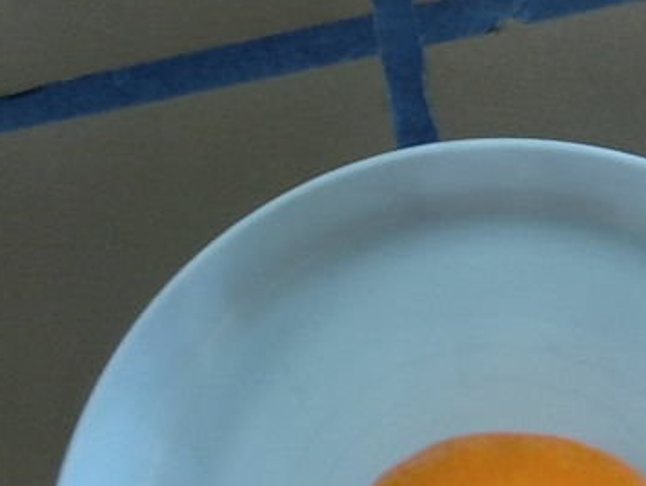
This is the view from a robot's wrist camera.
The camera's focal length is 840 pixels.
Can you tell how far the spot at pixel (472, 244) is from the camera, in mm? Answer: Roughly 178mm.
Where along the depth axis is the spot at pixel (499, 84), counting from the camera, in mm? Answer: About 182mm.
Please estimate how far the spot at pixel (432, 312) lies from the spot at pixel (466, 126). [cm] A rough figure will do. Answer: approx 4cm
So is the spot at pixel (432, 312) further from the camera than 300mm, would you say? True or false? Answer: false
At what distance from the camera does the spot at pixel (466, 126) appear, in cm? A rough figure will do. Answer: Around 18cm.
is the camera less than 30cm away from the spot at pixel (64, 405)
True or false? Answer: true
